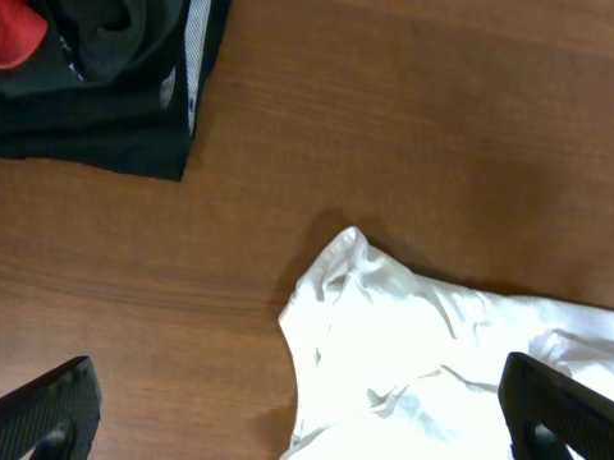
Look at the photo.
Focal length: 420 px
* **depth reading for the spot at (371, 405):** 33.1 cm
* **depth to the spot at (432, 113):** 34.8 cm
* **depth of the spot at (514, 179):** 35.6 cm
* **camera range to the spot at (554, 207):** 36.0 cm
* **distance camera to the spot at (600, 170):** 36.5 cm
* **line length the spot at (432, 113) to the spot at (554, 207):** 13.6 cm
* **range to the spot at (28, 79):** 24.1 cm
